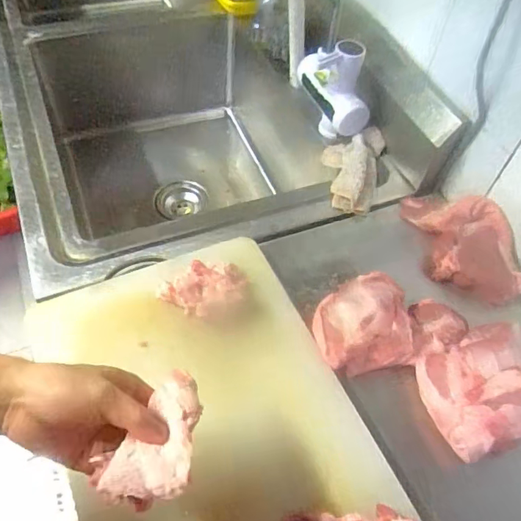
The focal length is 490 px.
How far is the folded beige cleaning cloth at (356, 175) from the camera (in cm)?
74.7
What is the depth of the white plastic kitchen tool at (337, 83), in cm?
77.1
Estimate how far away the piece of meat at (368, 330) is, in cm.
58.4
